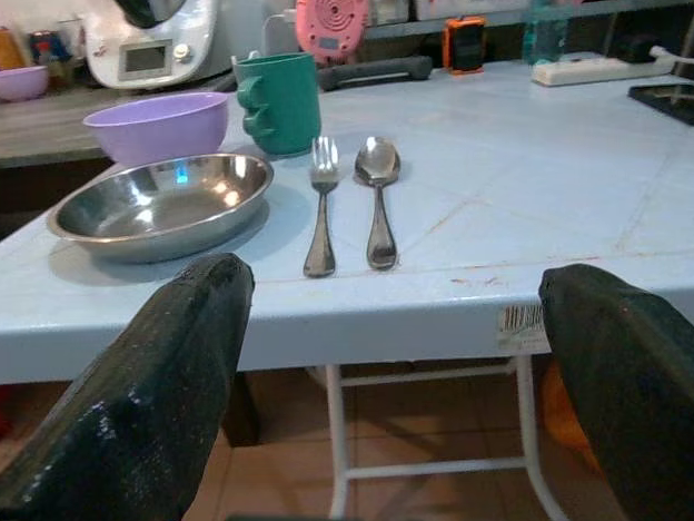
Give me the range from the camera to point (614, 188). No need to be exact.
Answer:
33 cm.
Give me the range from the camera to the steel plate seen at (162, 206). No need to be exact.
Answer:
38 cm.
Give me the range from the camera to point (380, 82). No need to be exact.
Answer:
78 cm.
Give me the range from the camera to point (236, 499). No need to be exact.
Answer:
90 cm.
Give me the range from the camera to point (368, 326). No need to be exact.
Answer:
24 cm.
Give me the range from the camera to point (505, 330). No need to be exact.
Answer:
24 cm.
